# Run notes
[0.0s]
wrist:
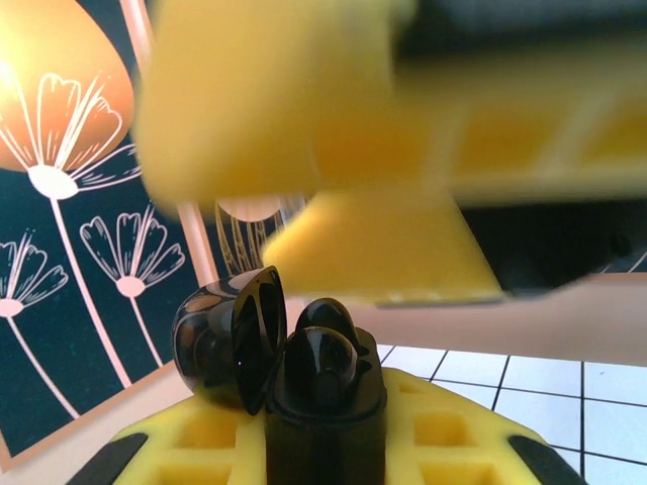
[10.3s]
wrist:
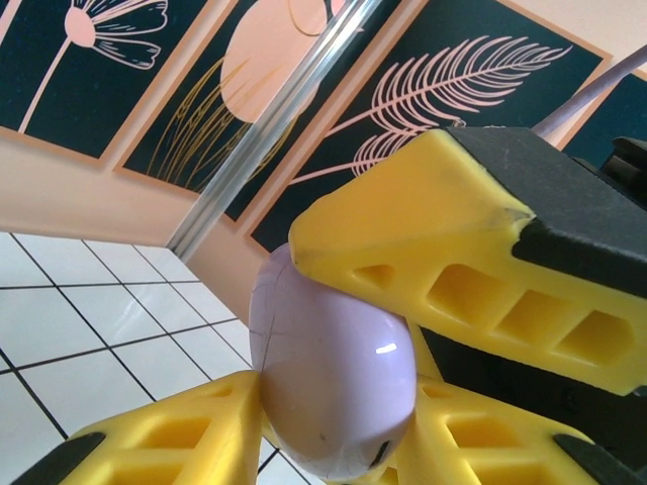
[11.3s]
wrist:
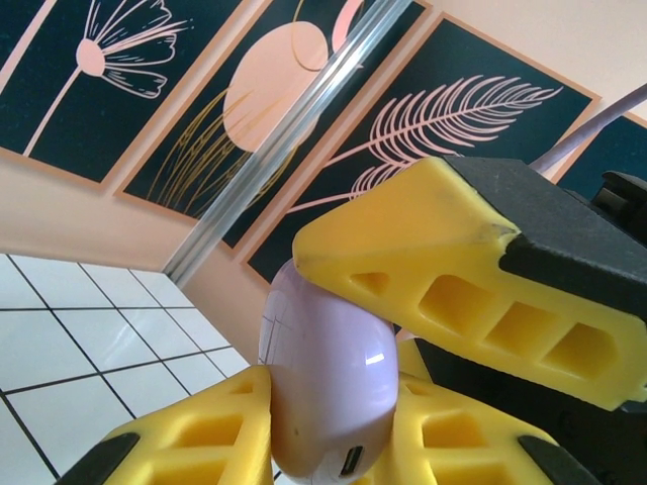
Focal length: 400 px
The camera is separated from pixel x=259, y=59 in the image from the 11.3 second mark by 24.9 in.
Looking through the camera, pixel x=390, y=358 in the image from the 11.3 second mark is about 3.0 in away.
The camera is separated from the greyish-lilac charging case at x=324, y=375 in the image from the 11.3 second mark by 2.8 in.
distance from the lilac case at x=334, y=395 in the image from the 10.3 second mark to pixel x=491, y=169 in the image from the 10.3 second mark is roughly 1.9 in
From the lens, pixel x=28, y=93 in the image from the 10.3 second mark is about 16.7 in away.
